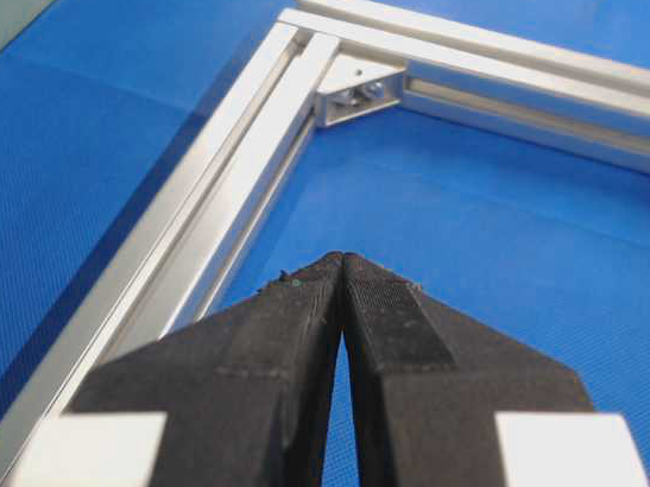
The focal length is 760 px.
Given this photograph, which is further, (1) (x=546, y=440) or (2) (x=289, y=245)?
(2) (x=289, y=245)

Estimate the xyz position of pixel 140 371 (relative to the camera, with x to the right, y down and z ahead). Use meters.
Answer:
(-0.019, 0.013, 0.079)

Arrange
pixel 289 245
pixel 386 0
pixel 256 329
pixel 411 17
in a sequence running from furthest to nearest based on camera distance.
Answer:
pixel 386 0 > pixel 411 17 > pixel 289 245 > pixel 256 329

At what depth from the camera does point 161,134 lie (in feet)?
1.016

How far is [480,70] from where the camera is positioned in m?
0.295

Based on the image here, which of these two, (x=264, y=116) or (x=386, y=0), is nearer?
(x=264, y=116)

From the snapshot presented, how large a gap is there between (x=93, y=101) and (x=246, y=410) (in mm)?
276

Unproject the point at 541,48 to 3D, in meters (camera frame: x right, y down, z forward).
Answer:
(0.088, -0.080, 0.307)

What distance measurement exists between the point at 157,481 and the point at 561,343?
0.697 ft

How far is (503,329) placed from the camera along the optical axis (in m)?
0.257

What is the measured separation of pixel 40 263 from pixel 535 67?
20.6cm

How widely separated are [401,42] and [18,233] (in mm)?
165

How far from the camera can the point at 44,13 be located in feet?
1.179

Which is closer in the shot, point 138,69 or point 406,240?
point 406,240

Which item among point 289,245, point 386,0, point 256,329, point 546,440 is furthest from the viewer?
point 386,0

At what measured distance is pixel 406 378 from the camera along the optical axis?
2.98 inches

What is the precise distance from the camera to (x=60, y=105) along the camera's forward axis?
31.9cm

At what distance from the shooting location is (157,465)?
6.5 cm

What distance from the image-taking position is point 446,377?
7.6 cm

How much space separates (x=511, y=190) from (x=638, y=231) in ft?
0.164

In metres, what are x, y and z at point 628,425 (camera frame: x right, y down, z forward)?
(0.095, 0.057, 0.236)

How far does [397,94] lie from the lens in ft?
1.032

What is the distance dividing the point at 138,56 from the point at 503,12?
178 mm
